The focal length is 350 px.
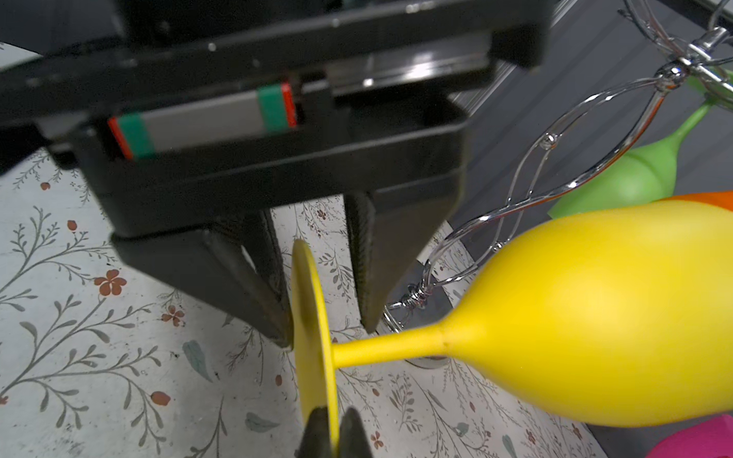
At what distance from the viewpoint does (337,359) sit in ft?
0.339

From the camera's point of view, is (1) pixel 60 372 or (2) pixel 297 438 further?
(2) pixel 297 438

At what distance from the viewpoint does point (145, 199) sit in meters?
0.057

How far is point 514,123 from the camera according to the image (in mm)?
676

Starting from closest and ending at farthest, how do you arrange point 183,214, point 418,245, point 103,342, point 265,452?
point 183,214 → point 418,245 → point 103,342 → point 265,452

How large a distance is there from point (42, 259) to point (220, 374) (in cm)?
13.5

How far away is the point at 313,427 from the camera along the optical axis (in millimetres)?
81

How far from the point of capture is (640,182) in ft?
1.148

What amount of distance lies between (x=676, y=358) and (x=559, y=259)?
0.134ft

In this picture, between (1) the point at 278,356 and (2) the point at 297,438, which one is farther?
(1) the point at 278,356

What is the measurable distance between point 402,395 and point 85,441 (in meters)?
0.251

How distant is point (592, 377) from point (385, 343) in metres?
0.066

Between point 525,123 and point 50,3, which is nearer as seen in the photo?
point 50,3

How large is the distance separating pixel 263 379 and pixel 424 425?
0.167 metres

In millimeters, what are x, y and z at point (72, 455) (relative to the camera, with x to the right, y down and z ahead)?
(-150, 109, 164)

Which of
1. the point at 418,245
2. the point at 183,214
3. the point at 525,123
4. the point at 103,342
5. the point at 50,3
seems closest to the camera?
the point at 183,214

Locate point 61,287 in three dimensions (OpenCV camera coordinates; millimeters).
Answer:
(-195, 35, 205)

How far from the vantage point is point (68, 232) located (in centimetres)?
22.7

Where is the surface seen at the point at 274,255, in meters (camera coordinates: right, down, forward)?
(-0.035, 0.009, 0.128)

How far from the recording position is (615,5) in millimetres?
587

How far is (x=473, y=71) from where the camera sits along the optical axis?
0.203 feet

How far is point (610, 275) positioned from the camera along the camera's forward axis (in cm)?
12.0

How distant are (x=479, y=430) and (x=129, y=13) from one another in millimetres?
429
